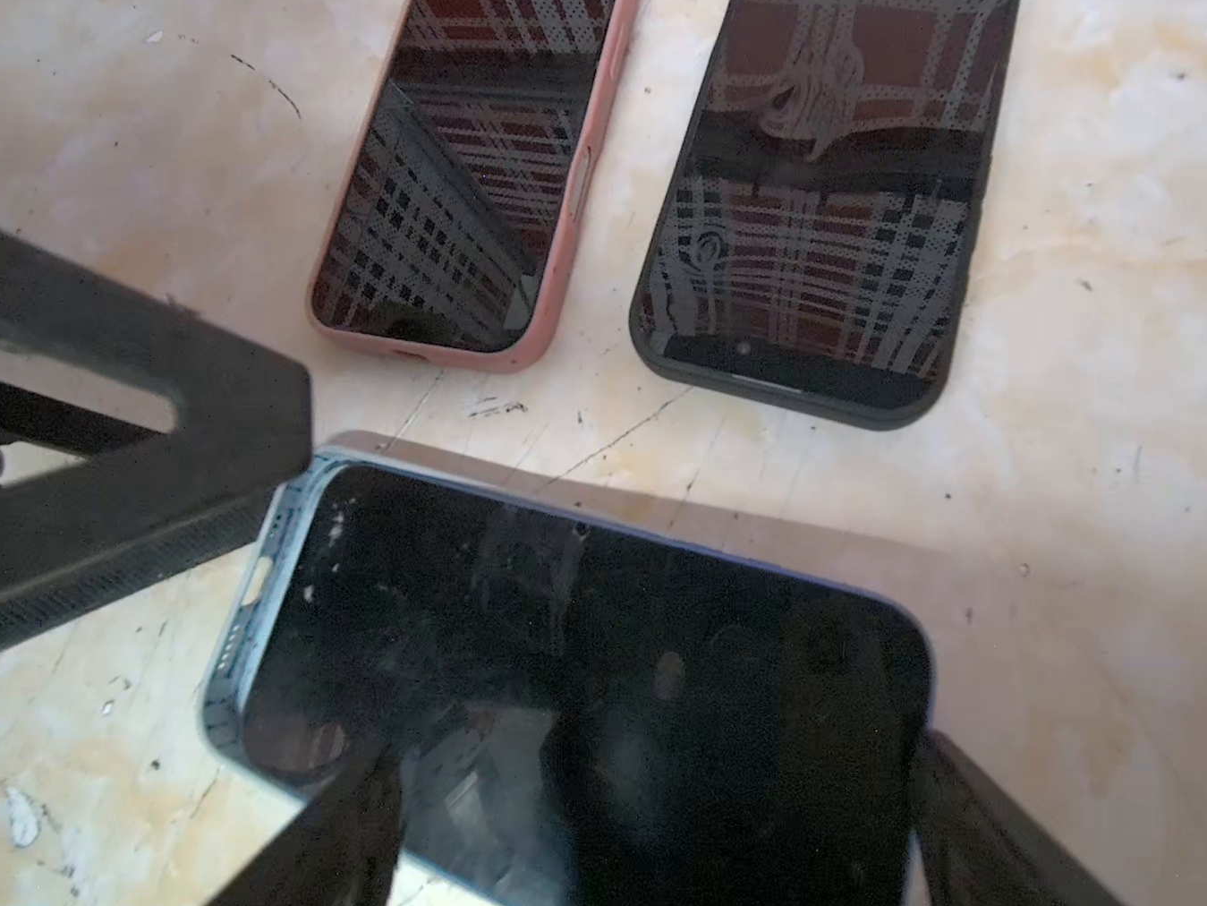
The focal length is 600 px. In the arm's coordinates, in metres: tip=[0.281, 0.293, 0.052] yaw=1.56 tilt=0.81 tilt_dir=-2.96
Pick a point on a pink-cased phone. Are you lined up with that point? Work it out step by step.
Pink-cased phone: at (482, 143)
Going straight down, the gripper lands at: (664, 757)
Error right in the image: about -0.051 m
Error up in the image: about 0.146 m
Image right, in the arm's axes = (cos(yaw), sin(yaw)) = (cos(1.56), sin(1.56)) = (0.011, 1.000)
Image up, in the arm's axes = (-sin(yaw), cos(yaw)) = (-1.000, 0.011)
Move = error right * image right + error up * image up = -0.051 * (0.011, 1.000) + 0.146 * (-1.000, 0.011) = (-0.147, -0.049) m
Goal = tip + move = (0.281, 0.293) + (-0.147, -0.049) = (0.134, 0.244) m
Length of the move = sqrt((-0.147)^2 + (-0.049)^2) = 0.155 m
Lined up (within 0.02 m)? 0.155 >= 0.02, so no
